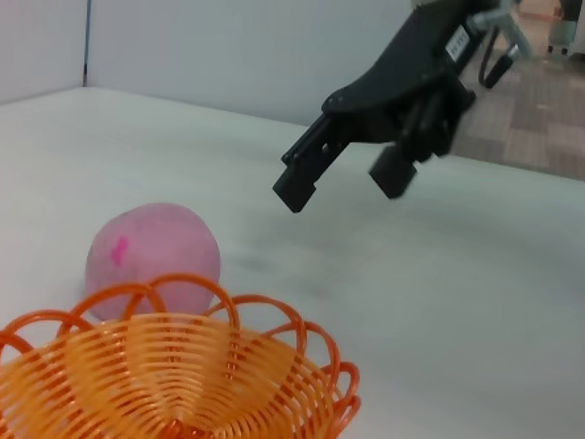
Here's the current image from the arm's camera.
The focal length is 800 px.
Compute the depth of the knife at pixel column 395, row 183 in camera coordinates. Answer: no knife in view
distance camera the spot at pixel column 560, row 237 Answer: approximately 54.7 cm
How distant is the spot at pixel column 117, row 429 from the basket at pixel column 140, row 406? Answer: approximately 1.2 cm
